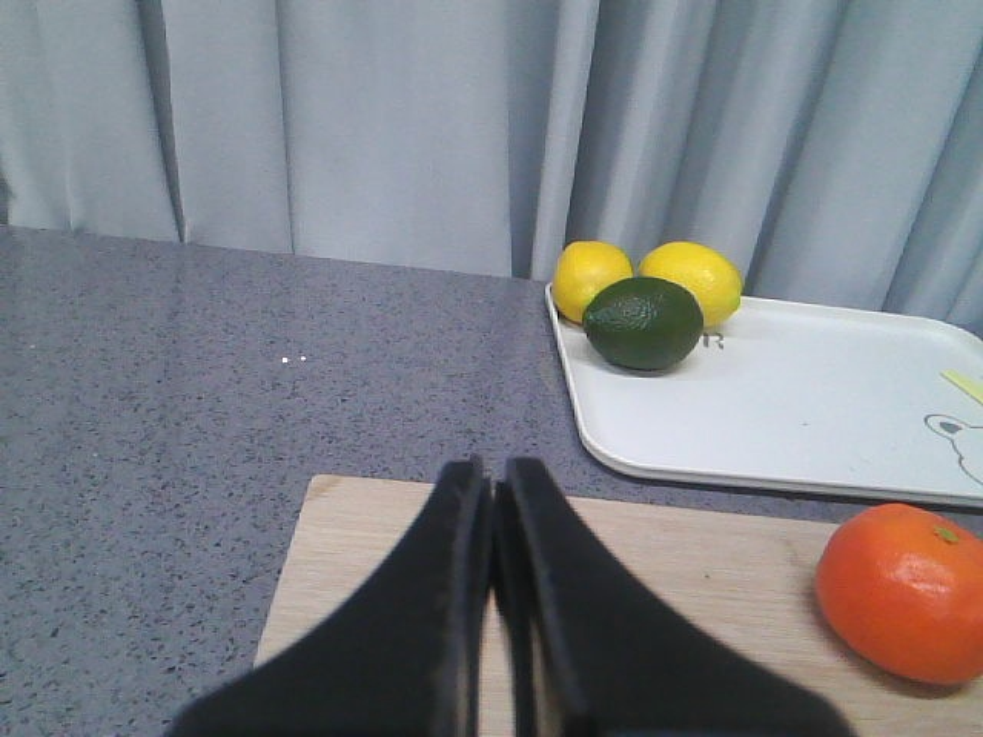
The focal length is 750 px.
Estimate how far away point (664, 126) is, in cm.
64.8
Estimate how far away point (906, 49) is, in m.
0.612
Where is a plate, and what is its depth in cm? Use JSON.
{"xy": [804, 398], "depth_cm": 53.5}
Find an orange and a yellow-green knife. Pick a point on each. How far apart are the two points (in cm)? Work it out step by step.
Orange: pixel (899, 571), depth ≈ 29.1 cm
Yellow-green knife: pixel (954, 376), depth ≈ 60.0 cm
Gap across the image ≈ 21.6 cm
Depth gap = 60.0 - 29.1 = 30.9 cm
Straight-line distance = √(gap across the image² + depth gap²) = √(21.6² + 30.9²) = 37.7 cm
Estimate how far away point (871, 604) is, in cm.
29.3
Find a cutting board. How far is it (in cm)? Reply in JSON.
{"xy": [734, 571], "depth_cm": 34.7}
